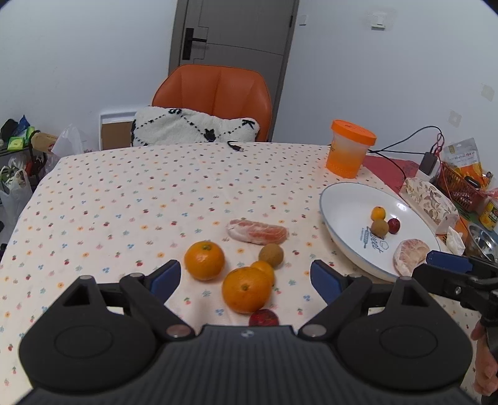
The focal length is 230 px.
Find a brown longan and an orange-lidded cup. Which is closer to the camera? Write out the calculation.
Brown longan: pixel (271, 255), depth: about 23.3 cm
Orange-lidded cup: pixel (350, 149), depth: about 43.0 cm
Depths: 23.3 < 43.0
Closer to the camera: brown longan
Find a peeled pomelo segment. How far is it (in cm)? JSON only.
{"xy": [257, 231], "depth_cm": 25.9}
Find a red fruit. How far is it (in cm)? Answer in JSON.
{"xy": [264, 318], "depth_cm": 17.4}
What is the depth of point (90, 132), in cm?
133.7
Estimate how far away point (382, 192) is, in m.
0.355
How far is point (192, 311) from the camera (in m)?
0.188
